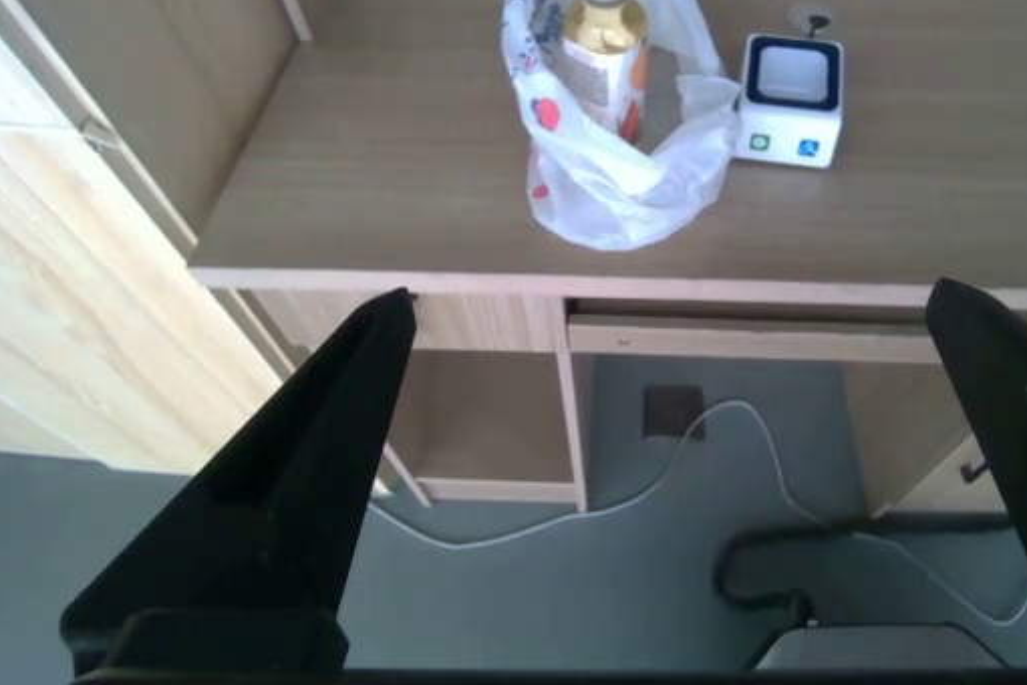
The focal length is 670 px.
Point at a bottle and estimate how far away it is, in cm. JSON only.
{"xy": [603, 31], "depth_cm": 51.9}
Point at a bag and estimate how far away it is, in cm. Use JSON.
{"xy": [617, 198], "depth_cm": 51.5}
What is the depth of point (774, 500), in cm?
117.6
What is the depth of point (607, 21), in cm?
51.6
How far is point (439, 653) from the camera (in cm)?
104.1
